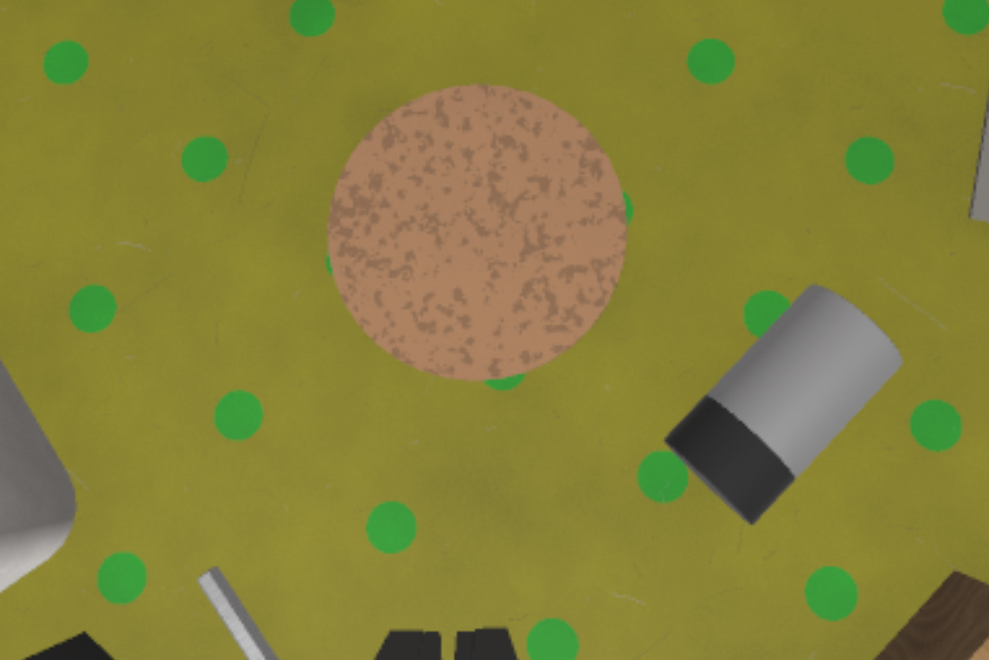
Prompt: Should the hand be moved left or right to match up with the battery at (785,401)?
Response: right

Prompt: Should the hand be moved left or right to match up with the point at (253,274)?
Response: left

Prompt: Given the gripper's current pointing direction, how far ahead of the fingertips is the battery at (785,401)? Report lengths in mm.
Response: 126 mm

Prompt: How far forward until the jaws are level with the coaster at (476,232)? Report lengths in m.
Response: 0.180 m

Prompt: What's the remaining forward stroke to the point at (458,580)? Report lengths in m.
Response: 0.135 m

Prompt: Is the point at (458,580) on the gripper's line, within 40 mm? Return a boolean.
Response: false

